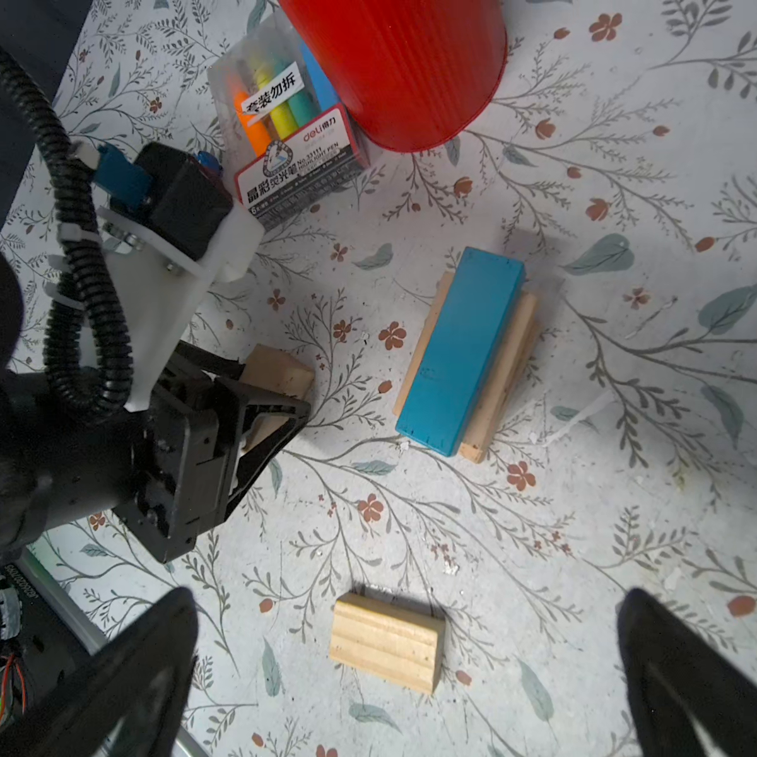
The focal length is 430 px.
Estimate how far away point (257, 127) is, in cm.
30.1
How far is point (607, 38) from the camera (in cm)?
23.6
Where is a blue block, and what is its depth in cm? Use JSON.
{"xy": [478, 306], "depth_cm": 19.6}
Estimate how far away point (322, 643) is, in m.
0.248
